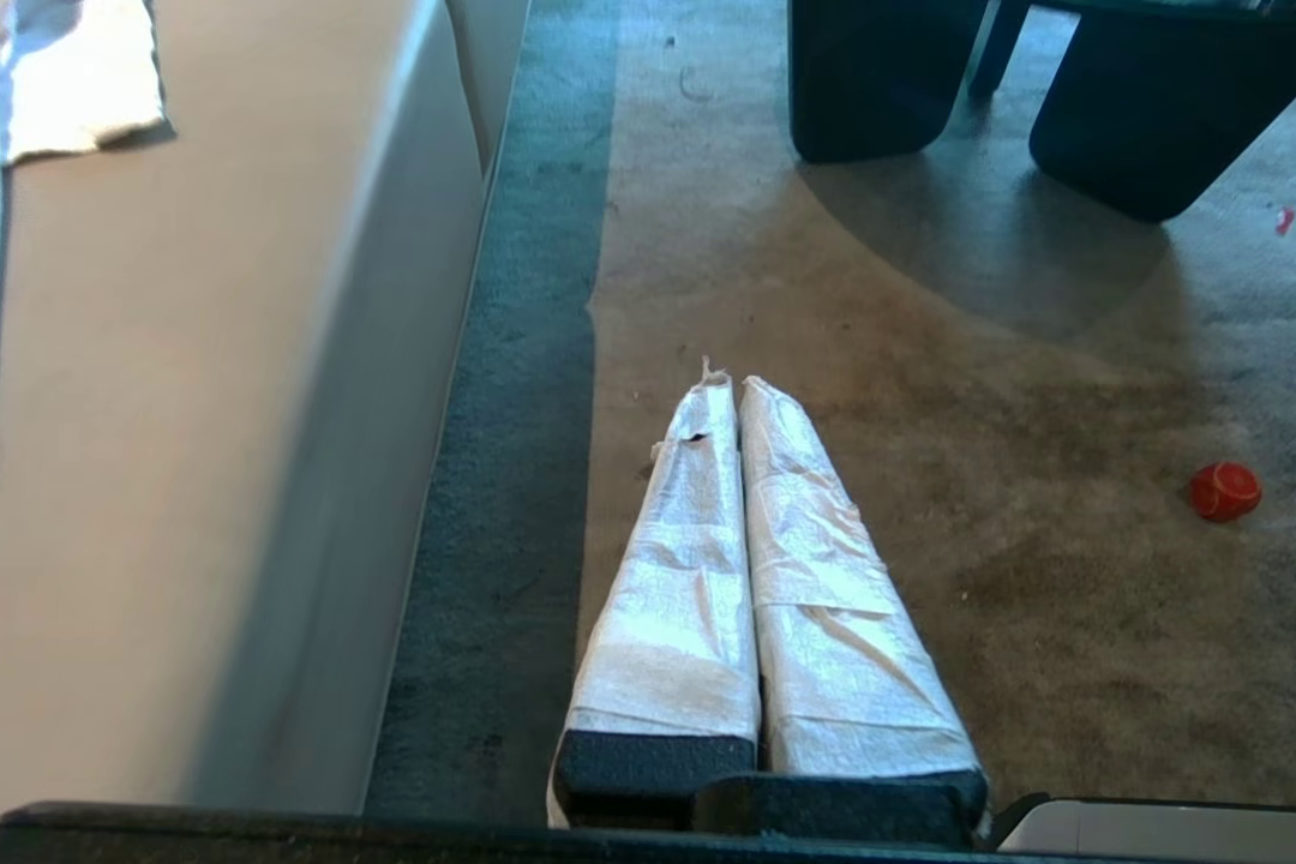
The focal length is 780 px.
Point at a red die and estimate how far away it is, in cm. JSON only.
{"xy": [1224, 491], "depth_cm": 84.0}
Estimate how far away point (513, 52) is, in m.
1.006
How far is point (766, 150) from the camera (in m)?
1.237
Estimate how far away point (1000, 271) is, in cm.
108.5
